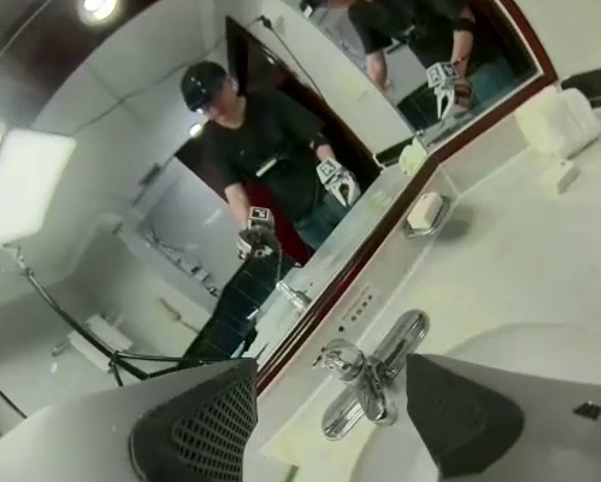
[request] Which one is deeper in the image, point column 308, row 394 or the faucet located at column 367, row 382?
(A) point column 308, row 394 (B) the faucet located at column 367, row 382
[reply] A
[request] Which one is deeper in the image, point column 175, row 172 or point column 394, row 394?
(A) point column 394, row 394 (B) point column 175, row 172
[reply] B
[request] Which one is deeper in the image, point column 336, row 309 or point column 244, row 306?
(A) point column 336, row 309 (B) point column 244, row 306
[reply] B
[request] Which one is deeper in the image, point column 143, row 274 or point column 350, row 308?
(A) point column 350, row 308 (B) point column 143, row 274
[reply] B
